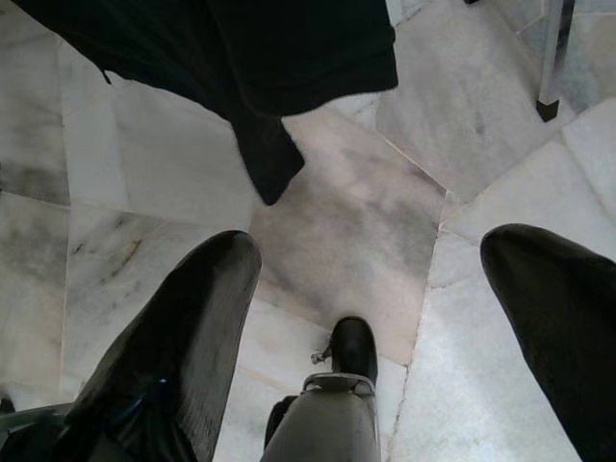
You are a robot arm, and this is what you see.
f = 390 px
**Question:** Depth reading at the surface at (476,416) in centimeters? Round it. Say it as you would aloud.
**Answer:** sixty-one centimetres

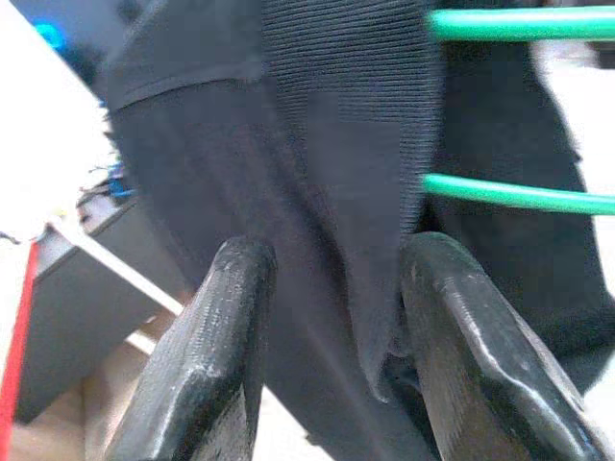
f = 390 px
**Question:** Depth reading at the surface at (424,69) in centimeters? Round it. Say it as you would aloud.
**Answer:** nine centimetres

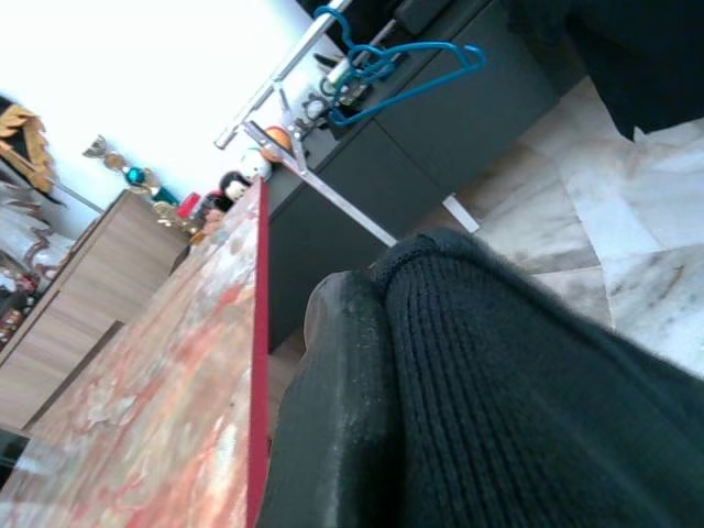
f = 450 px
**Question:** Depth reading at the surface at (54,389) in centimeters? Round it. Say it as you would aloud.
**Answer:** one hundred twenty-one centimetres

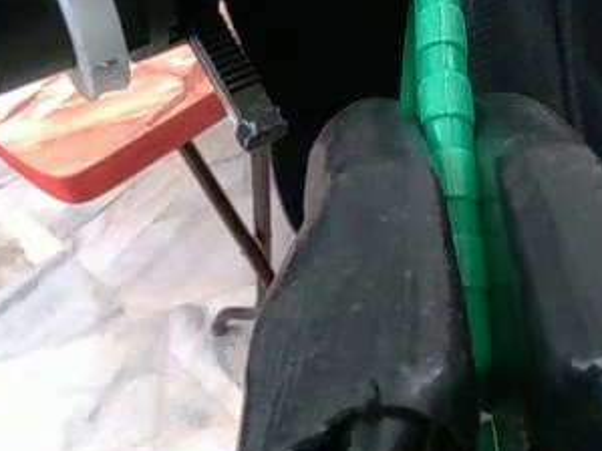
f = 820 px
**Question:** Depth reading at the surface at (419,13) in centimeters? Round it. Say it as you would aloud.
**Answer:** nine centimetres

